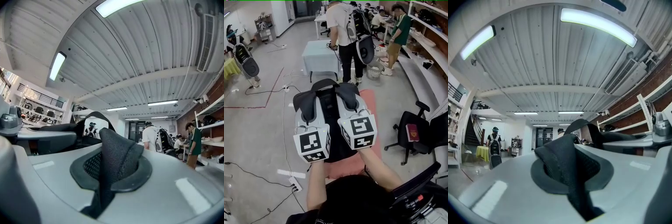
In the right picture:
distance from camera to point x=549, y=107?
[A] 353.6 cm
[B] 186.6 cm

A

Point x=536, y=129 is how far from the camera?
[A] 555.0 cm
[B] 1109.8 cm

A

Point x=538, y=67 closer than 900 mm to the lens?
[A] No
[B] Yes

A

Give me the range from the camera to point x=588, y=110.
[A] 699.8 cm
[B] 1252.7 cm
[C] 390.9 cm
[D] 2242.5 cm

C

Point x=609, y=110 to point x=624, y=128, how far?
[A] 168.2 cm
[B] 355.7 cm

A

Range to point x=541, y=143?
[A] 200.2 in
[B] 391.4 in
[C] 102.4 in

A

